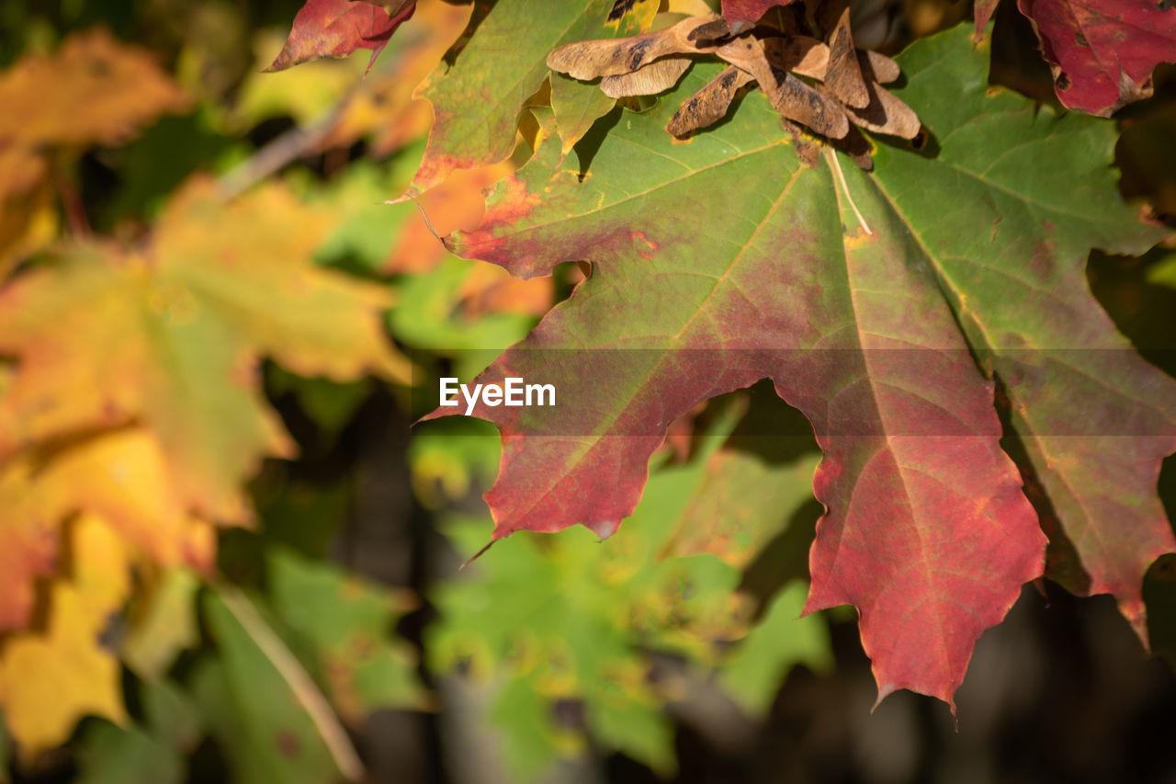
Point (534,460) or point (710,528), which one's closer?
Looking at point (710,528) and point (534,460), the camera sits closer to point (534,460).
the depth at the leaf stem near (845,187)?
The camera is separated from the leaf stem near (845,187) by 21.3cm.
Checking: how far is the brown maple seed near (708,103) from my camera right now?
Along the camera's viewing axis, the brown maple seed near (708,103) is 20.2cm out.
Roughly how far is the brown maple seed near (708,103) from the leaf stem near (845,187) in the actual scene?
Taking depth into account, the brown maple seed near (708,103) and the leaf stem near (845,187) are 3.5cm apart.
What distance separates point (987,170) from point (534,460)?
Taking depth into account, point (987,170) and point (534,460) are 11.4cm apart.
